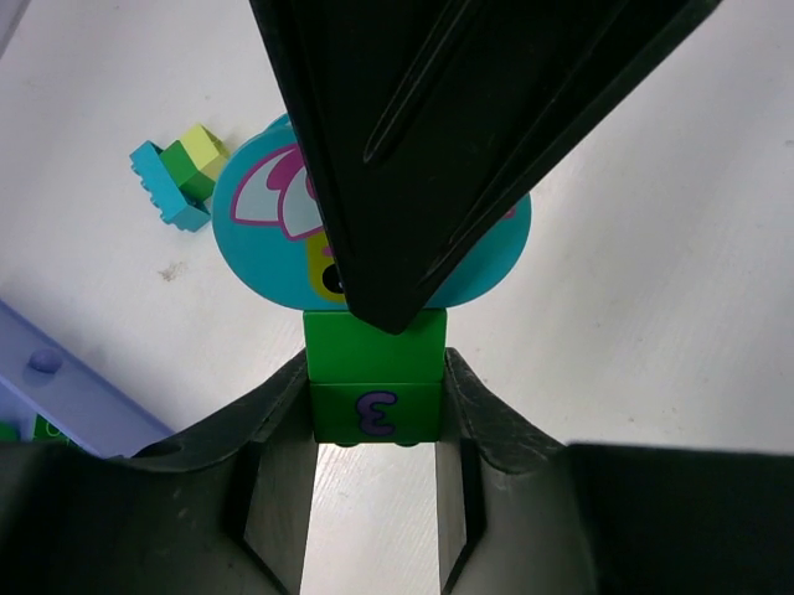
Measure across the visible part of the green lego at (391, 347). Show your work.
True size ~ 3.2 cm
Edges: (307, 347), (444, 347)
Size in pixels = 444 - 307 = 137 px
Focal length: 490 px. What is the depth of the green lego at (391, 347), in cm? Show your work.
Distance from the camera = focal length * true size / size in pixels = 490 * 3.2 / 137 = 11.4 cm
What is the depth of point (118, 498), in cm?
4.5
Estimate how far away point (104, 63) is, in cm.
40.2
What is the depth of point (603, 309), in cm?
29.9
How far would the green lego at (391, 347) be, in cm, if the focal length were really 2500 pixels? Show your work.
Distance from the camera = focal length * true size / size in pixels = 2500 * 3.2 / 137 = 58.4 cm
